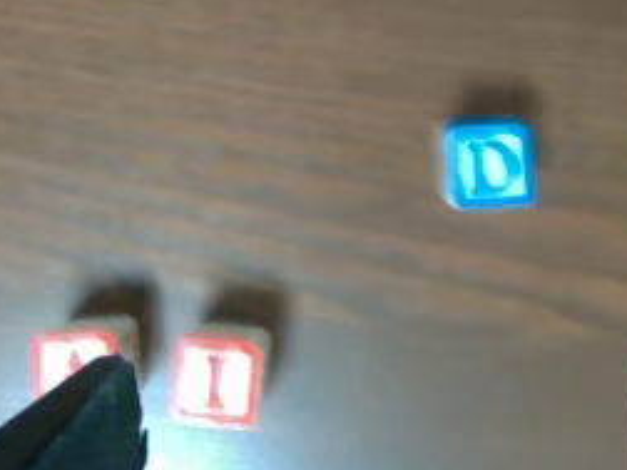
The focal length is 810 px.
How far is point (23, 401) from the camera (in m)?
0.320
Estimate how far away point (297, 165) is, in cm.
32.7
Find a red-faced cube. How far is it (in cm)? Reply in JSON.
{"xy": [220, 361], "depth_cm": 29.2}
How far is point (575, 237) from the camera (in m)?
0.327
